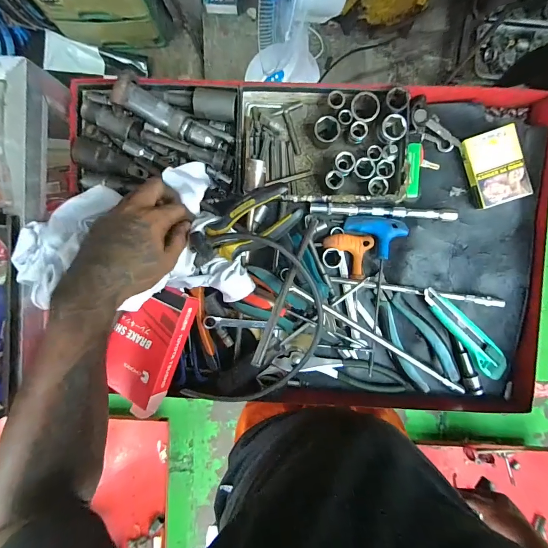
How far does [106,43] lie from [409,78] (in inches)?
49.09

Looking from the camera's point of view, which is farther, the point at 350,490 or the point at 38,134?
the point at 350,490

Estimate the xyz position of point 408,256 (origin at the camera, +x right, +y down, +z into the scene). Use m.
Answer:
(0.183, -0.024, 0.442)

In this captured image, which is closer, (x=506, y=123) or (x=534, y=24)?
(x=506, y=123)

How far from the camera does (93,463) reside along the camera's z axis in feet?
1.10

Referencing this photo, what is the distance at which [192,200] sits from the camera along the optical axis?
1.268 feet

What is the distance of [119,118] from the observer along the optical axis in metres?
0.40

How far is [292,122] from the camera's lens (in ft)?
1.45

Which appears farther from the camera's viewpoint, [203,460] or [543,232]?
[203,460]

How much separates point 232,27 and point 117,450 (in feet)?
5.69

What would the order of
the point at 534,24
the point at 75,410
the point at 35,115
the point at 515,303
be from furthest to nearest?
the point at 534,24 > the point at 515,303 > the point at 35,115 > the point at 75,410

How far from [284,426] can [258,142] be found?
42.2 cm

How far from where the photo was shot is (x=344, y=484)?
466mm

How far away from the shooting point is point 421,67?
1262 millimetres

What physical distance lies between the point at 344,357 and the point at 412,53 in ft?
4.28

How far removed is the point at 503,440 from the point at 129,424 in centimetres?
161.6

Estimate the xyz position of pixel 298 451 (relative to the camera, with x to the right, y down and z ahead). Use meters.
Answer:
(0.037, 0.269, 0.492)

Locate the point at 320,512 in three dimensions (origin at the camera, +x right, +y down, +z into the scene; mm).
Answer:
(66, 338, 460)

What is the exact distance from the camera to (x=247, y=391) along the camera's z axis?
426mm

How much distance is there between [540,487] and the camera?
3.947 feet

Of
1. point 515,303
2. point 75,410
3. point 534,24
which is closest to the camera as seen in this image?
point 75,410

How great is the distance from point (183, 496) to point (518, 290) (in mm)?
1559

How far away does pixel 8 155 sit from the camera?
367 millimetres
